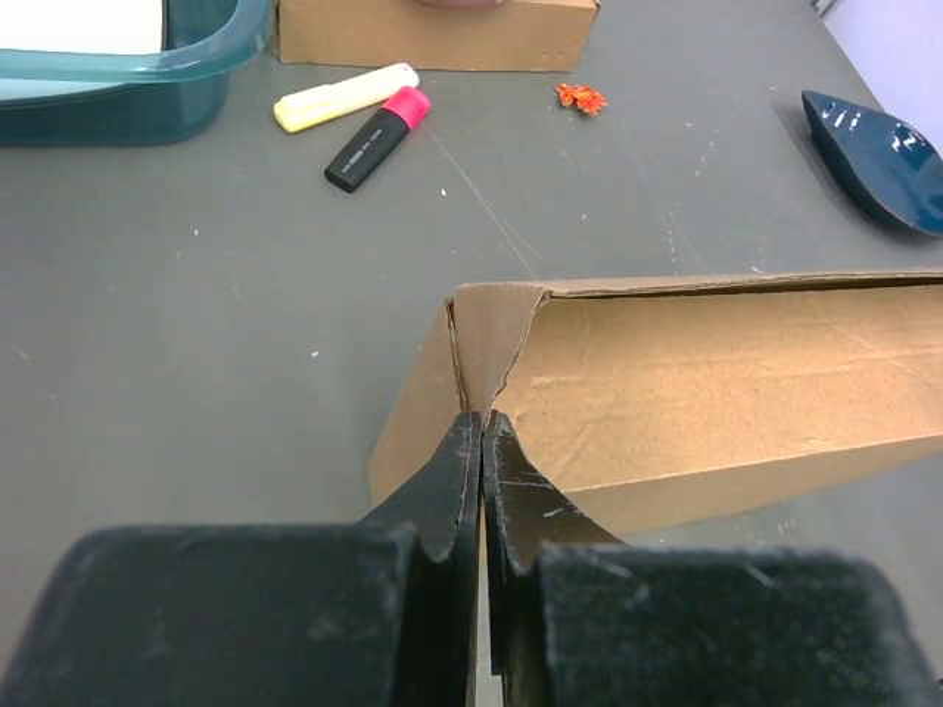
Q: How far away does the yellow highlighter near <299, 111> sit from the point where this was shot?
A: 39.5 cm
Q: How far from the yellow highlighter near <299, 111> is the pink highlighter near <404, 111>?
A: 7.5 cm
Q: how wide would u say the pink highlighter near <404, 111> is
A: 2.6 cm
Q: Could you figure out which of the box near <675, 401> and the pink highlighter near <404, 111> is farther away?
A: the pink highlighter
